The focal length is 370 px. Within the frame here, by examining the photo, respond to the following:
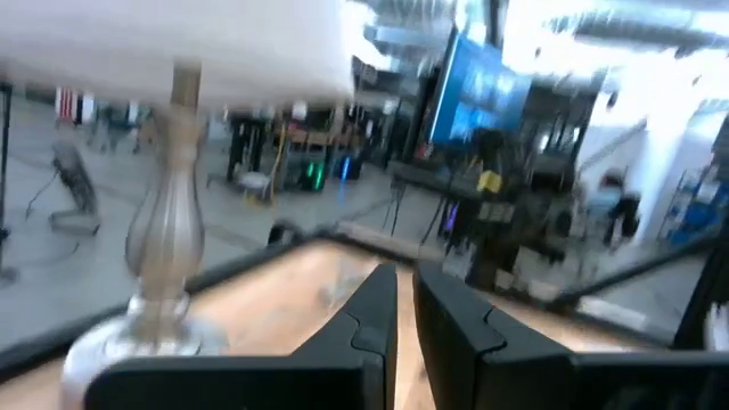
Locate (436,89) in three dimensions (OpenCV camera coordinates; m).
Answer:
(0.252, -0.434, 1.337)

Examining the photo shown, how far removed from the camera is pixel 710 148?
4.28 meters

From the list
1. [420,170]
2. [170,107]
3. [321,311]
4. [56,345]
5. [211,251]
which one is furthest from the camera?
[211,251]

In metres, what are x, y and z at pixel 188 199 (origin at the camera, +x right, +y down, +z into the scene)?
(-0.144, -0.007, 0.296)

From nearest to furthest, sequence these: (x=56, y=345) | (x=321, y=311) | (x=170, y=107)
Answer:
(x=170, y=107) → (x=56, y=345) → (x=321, y=311)

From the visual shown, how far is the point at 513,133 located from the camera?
2.506 feet

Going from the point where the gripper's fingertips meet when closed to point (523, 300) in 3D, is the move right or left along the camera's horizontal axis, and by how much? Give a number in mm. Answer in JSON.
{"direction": "right", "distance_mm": 292}

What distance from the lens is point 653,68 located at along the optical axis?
13.674ft

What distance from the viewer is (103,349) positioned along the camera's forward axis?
0.999 ft

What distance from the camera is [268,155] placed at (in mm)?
5089

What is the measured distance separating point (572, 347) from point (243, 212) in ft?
11.83

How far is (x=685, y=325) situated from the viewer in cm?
63.9

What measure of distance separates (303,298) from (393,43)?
5041 millimetres

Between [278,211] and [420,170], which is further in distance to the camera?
[278,211]

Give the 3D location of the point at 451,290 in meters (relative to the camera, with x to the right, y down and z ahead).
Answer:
(0.019, 0.019, 0.084)

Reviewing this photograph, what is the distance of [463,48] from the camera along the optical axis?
1329 millimetres

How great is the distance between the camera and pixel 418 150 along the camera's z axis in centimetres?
146.2

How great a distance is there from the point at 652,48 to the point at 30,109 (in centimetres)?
806.7

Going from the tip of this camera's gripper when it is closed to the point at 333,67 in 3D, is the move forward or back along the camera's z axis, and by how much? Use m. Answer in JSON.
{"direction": "forward", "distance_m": 0.183}

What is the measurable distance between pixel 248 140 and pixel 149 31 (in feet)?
15.42

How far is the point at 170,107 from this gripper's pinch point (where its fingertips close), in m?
0.25

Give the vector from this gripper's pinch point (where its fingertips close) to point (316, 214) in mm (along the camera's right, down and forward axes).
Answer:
(-606, 47, 4181)

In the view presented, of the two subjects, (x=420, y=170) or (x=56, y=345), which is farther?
(x=420, y=170)

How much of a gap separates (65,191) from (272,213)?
5.984 ft

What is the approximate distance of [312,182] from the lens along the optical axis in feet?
17.37

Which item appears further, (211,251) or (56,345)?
(211,251)
